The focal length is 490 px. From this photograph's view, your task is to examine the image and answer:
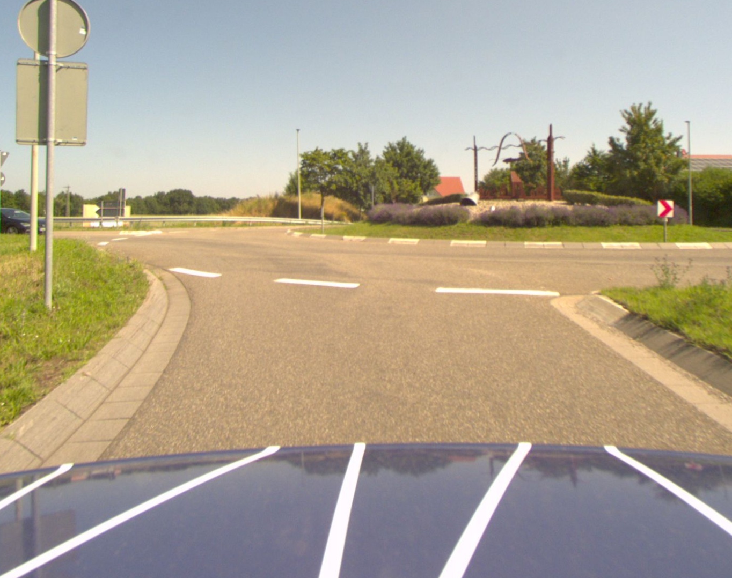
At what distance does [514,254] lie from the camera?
1290cm

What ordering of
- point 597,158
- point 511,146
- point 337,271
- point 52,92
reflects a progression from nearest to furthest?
point 52,92 → point 337,271 → point 511,146 → point 597,158

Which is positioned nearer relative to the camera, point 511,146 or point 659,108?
point 511,146

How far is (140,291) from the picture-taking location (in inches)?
307

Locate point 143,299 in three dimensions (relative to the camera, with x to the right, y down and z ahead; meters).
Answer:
(-3.24, 0.13, 7.22)

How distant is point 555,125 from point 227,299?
740 inches

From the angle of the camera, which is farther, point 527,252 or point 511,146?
point 511,146

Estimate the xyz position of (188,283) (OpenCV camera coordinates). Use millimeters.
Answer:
(-3435, -134, 9551)

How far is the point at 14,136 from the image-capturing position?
5.27 m

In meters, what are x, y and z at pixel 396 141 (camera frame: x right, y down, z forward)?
(3.78, -18.03, 57.97)

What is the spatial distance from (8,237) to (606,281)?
2005cm

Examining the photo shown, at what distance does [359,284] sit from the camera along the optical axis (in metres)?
8.82

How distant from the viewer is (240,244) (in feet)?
55.7

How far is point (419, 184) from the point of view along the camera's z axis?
5150cm

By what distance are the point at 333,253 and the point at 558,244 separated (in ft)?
24.2

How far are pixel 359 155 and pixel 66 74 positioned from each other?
44353 mm

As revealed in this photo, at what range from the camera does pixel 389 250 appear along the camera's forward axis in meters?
14.5

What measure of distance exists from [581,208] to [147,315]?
15.3m

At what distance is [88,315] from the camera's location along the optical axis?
6.24 metres

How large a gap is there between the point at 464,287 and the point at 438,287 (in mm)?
450

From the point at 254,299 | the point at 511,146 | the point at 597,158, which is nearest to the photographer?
the point at 254,299

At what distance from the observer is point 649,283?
858 cm

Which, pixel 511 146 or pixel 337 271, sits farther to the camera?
pixel 511 146
